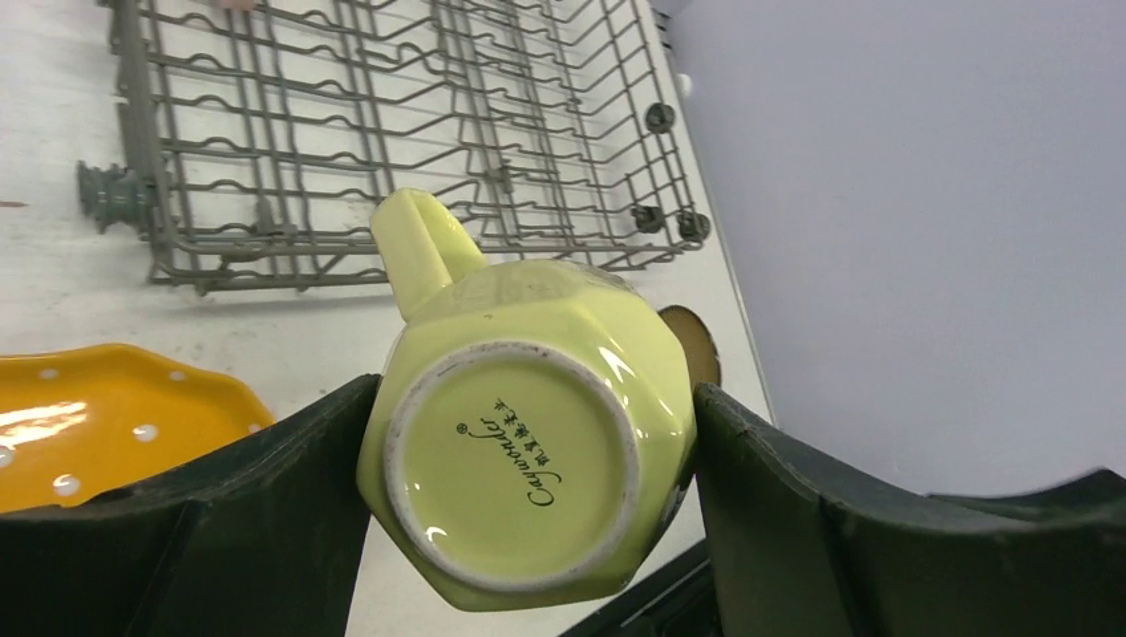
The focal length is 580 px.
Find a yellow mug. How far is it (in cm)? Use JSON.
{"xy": [526, 474], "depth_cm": 10.4}
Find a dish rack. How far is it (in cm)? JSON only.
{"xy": [307, 105], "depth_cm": 41.5}
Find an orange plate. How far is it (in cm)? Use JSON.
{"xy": [114, 412], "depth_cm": 25.6}
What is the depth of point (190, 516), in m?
0.066
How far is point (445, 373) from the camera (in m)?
0.102
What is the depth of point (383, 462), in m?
0.106
